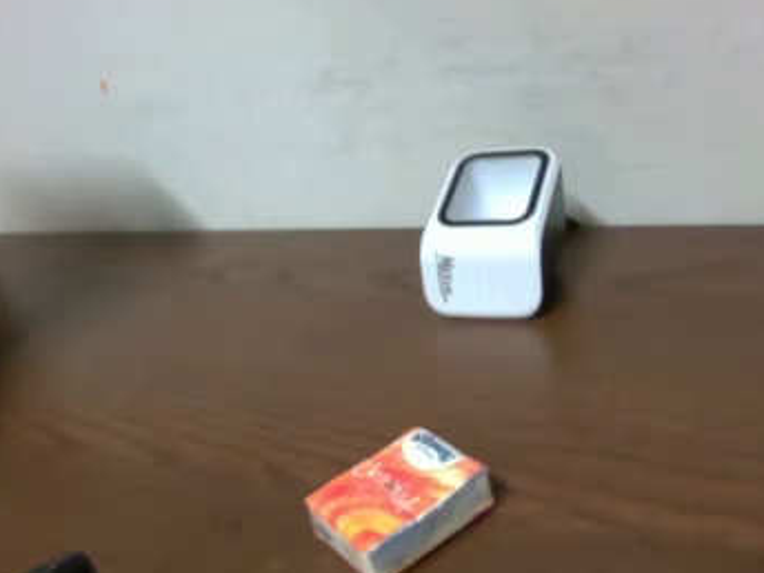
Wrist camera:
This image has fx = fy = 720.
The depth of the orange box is 33 cm.
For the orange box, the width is 7 cm.
